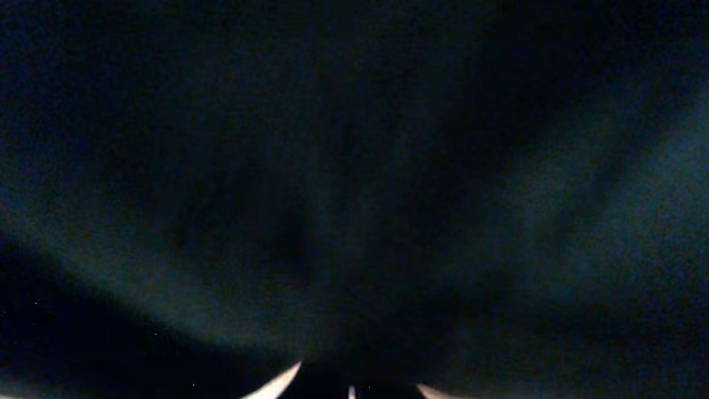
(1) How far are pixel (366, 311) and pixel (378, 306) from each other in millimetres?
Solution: around 4 mm
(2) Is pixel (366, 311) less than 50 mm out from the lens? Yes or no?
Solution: no
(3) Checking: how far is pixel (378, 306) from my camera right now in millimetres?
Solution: around 95 mm
